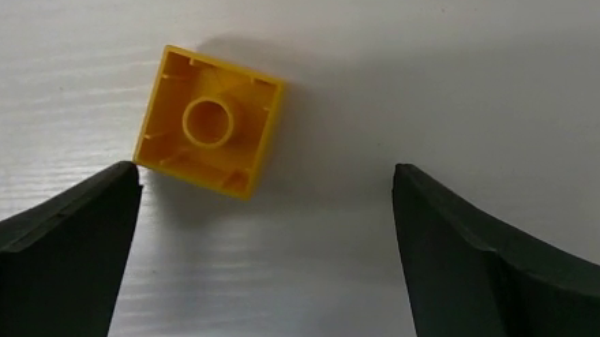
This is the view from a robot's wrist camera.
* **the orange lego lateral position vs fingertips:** left 0.5 inches
